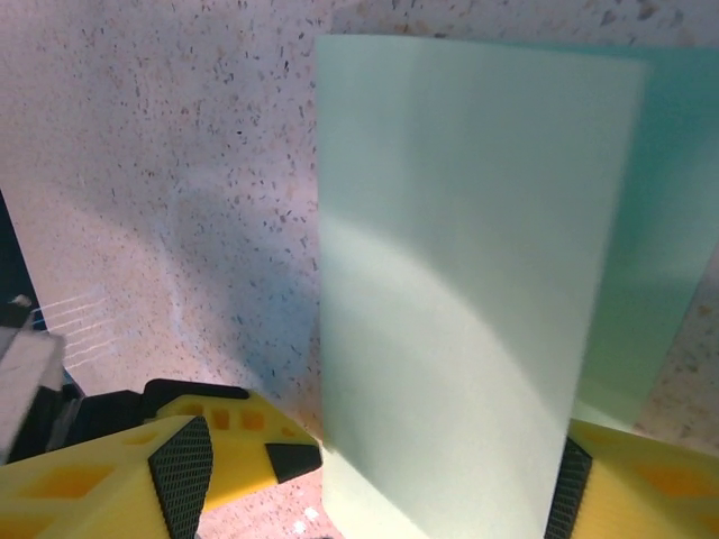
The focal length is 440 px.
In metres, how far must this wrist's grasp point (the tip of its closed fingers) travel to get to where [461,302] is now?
0.04

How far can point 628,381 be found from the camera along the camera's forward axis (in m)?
0.09

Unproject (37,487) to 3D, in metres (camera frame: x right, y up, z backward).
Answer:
(-0.048, -0.032, -0.065)

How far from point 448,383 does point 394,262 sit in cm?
3.7

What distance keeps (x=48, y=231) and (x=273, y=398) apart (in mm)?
361

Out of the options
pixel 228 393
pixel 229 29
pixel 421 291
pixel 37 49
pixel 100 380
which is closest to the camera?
pixel 421 291

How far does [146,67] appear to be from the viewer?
0.19 metres

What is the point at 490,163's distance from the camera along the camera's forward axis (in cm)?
9.5

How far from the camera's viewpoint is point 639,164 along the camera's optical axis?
0.259 ft

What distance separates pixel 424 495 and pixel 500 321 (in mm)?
74

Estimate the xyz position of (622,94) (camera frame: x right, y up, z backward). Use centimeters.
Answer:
(4.5, 3.1, -7.5)

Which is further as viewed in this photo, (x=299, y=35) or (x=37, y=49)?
(x=37, y=49)

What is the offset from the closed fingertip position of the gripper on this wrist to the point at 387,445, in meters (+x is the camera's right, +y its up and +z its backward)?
(0.008, -0.024, -0.058)

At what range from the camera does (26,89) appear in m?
0.33

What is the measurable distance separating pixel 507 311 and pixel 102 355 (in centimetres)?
44.0

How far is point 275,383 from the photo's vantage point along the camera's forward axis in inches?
7.82

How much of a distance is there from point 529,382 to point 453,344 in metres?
0.02

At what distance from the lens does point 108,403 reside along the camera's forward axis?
6.14 inches

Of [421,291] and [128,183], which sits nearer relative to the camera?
[421,291]

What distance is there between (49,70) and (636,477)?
364 mm

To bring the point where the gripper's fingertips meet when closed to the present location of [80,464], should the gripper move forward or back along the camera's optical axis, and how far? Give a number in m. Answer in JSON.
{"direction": "back", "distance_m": 0.023}

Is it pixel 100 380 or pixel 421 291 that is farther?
pixel 100 380

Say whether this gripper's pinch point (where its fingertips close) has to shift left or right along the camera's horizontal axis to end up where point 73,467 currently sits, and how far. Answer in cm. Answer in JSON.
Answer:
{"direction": "left", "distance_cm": 4.8}

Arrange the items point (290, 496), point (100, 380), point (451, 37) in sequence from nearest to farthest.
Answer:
point (451, 37) < point (290, 496) < point (100, 380)

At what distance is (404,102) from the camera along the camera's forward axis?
0.11m

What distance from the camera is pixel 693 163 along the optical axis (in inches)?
2.90

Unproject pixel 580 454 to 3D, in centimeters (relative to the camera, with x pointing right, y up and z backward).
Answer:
(3.6, -2.9, -7.1)
